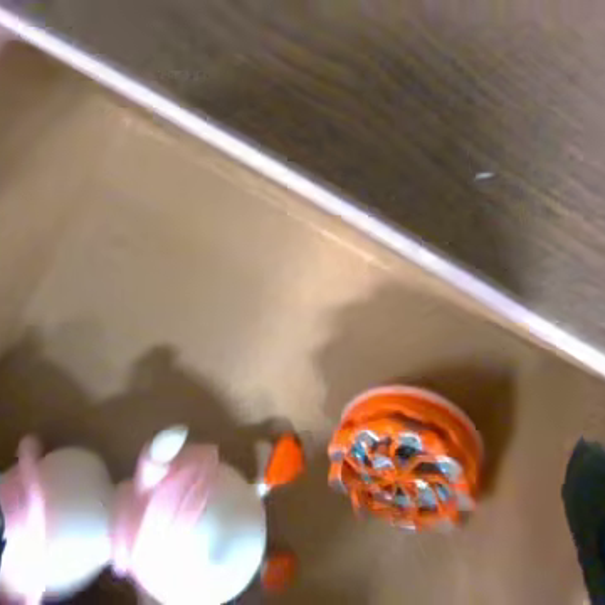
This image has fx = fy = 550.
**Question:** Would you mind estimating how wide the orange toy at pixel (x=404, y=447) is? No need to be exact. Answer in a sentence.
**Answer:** That'd be about 5 centimeters.

